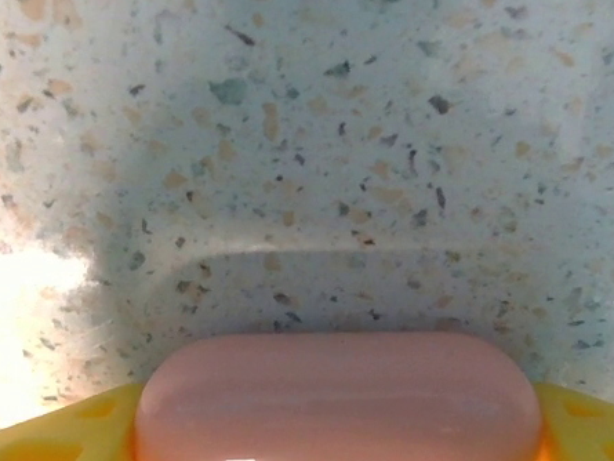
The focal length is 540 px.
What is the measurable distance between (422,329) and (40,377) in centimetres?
6.5

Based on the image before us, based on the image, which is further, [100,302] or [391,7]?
[100,302]

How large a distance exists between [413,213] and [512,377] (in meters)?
0.03

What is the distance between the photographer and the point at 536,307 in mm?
83

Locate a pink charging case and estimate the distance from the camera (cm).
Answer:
[337, 429], 7.0 cm

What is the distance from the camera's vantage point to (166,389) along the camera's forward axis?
7.6cm

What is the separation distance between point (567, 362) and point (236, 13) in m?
0.07

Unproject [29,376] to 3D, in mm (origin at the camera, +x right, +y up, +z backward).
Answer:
(-47, -25, -95)

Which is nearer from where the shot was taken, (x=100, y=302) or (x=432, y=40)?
(x=432, y=40)

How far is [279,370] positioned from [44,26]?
0.176 feet

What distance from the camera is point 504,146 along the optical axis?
7.2 centimetres

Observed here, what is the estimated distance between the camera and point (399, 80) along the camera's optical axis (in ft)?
0.22

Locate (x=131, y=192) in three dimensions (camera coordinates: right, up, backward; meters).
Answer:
(-0.025, 0.005, -0.078)

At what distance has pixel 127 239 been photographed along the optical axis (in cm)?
8.1

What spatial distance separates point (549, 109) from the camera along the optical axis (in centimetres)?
6.9

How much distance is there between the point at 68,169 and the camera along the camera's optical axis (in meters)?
0.08

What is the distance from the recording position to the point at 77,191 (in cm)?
7.8
